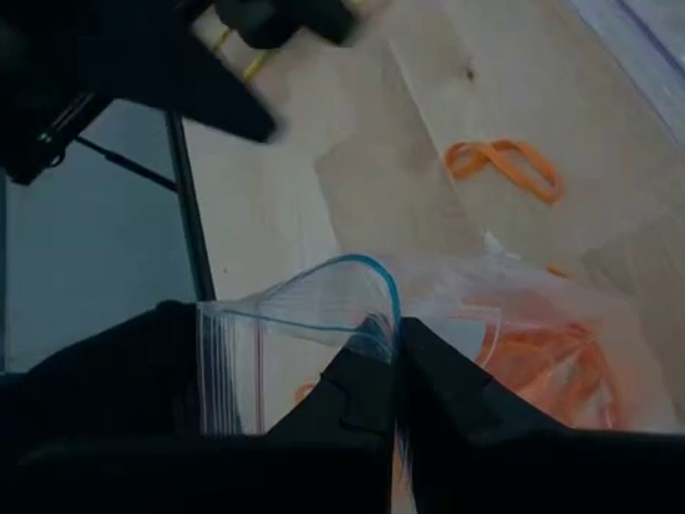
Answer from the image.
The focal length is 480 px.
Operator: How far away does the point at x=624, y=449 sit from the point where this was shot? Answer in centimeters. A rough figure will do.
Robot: 3 cm.
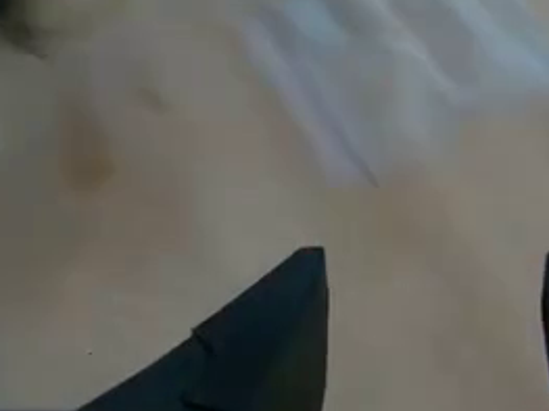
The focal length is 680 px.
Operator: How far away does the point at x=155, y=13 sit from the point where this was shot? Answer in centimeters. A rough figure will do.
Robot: 46 cm.
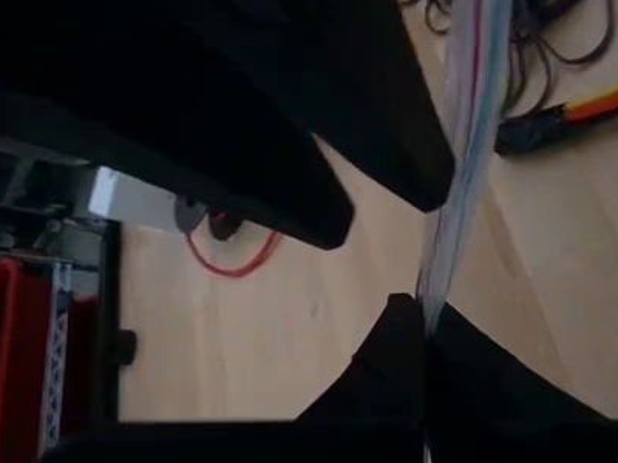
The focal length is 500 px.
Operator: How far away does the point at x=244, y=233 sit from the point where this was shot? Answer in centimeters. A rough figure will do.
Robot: 42 cm.
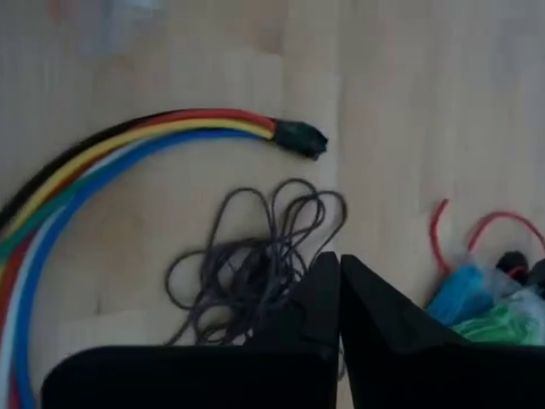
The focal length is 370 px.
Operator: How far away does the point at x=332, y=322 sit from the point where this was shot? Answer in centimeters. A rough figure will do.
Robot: 6 cm.
